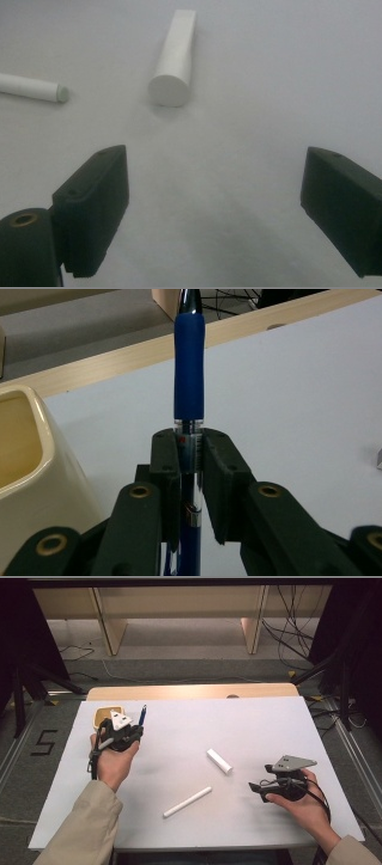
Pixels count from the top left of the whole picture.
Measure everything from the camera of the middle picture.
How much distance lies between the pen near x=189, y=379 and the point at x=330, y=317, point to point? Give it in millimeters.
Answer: 434 mm
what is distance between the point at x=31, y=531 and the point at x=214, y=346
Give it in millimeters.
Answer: 328 mm
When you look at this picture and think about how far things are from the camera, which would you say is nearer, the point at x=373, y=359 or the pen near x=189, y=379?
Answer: the pen near x=189, y=379
